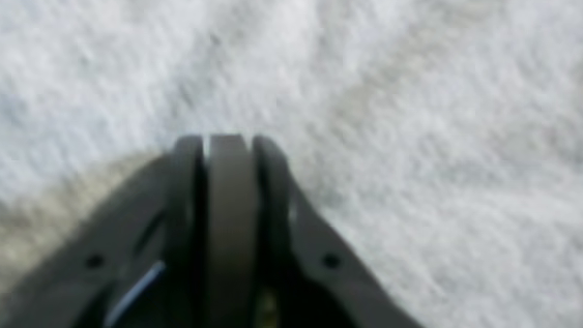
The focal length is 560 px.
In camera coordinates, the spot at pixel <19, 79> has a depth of 0.12 meters.
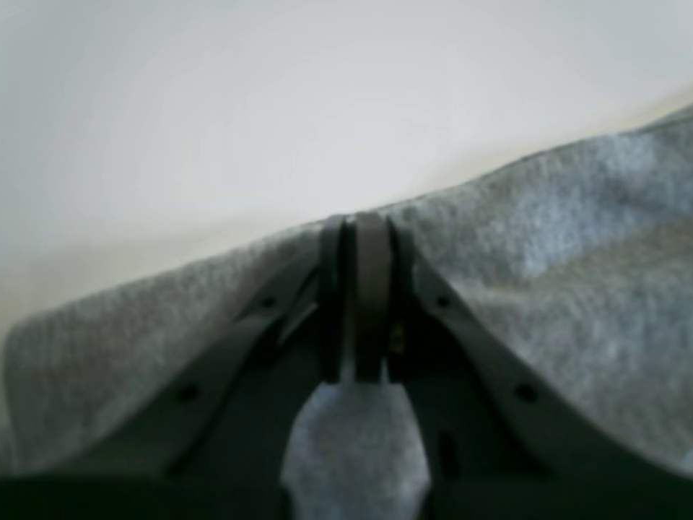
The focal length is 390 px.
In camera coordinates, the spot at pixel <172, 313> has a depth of 0.11 meters.
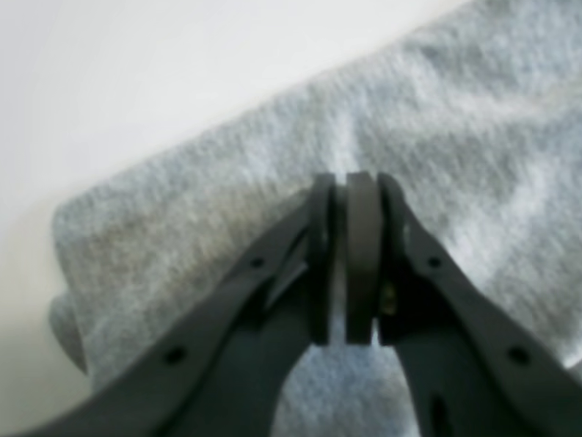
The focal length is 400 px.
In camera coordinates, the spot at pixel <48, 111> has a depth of 0.16 meters.
